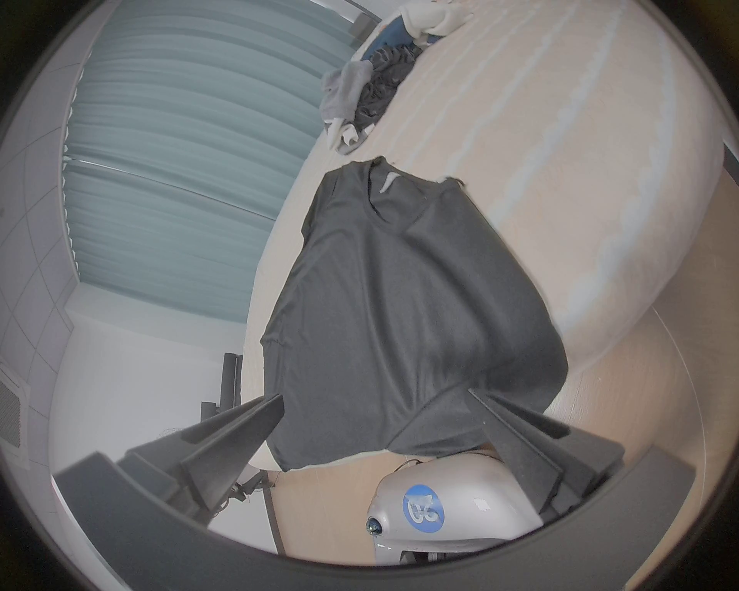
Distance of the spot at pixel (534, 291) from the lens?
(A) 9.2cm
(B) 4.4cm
A
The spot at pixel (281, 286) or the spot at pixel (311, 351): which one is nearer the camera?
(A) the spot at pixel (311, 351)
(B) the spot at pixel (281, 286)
A
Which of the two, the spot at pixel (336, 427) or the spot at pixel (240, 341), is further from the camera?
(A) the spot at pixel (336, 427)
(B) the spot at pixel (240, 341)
B
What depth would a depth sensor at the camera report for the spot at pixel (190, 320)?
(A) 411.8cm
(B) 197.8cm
B
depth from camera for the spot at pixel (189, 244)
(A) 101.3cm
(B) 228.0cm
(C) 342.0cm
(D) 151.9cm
D
